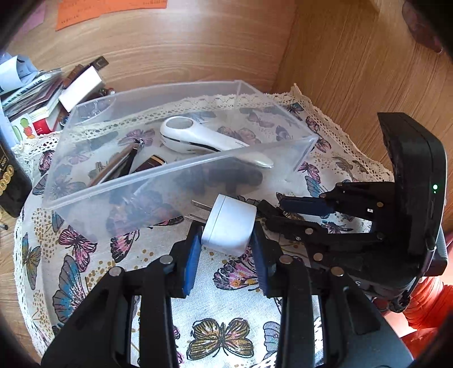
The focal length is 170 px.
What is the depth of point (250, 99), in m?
0.241
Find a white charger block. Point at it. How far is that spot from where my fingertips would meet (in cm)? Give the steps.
Where the fingertips would meet: at (226, 228), depth ≈ 13.1 cm
White charger block: at (228, 228), depth ≈ 10.4 cm
Ahead = object depth − fingertip depth = 10.4 − 13.1 = -2.7 cm
Right of the fingertips ≈ 0.2 cm
Down from the fingertips ≈ -0.7 cm
Total distance = √(ahead² + right² + down²) = √((-2.7)² + 0.2² + (-0.7)²) = 2.8 cm
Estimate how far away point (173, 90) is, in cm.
21.4
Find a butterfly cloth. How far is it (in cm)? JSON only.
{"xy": [225, 325], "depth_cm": 10.5}
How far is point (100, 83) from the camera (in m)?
0.178
